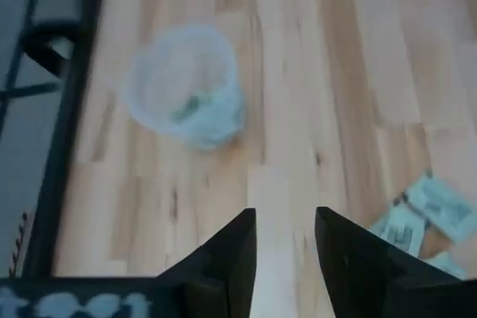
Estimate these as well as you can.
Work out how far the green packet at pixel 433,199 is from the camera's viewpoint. In this image, the depth of the green packet at pixel 433,199 is roughly 10.3 in.
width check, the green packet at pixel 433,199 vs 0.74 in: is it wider Yes
